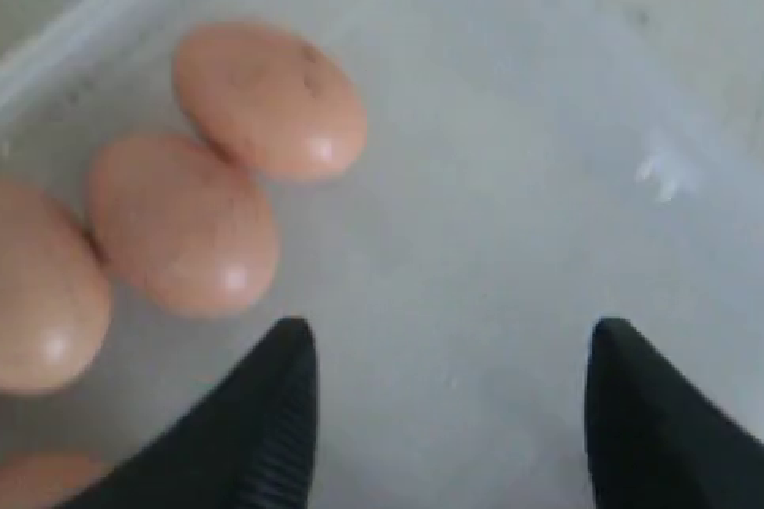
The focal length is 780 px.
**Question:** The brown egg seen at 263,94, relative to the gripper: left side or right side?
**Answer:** Left.

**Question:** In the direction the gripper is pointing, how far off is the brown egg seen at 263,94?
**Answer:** About 101 mm.

